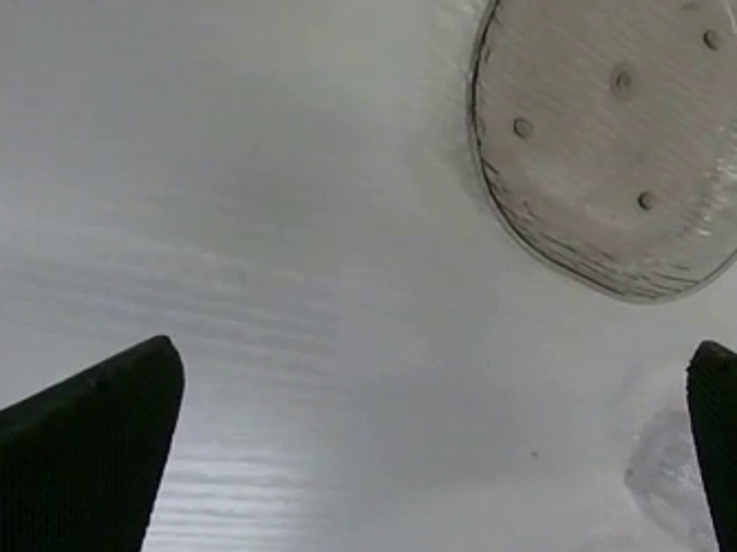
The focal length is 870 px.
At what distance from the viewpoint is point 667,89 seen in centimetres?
30.2

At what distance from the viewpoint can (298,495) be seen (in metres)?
0.27

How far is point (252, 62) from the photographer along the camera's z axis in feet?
0.78

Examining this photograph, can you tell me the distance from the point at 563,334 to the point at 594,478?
0.06m

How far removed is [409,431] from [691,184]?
14.1 centimetres

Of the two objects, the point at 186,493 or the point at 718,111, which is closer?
the point at 186,493

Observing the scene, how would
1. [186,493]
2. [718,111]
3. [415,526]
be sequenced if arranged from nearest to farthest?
[186,493] → [415,526] → [718,111]

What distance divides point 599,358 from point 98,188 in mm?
183

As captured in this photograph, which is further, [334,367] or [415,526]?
[415,526]

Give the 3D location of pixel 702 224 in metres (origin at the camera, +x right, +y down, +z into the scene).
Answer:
(0.129, -0.020, 0.322)

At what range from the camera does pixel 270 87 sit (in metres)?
0.24

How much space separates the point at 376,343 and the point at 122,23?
0.12 metres

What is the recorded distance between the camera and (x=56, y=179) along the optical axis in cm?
22.4

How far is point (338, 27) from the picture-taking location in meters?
0.25

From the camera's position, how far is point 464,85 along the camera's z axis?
267mm

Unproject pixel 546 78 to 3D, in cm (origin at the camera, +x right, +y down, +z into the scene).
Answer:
(5.8, -6.5, 27.9)

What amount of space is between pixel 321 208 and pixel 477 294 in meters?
0.06

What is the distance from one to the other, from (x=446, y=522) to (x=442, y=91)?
14.4 centimetres

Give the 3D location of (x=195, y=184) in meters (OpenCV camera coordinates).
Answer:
(-0.046, -0.025, 0.238)

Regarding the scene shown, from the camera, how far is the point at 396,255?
0.881 feet

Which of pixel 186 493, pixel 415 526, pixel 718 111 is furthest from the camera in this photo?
pixel 718 111

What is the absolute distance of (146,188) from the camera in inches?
9.20

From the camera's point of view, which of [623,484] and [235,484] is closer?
[235,484]
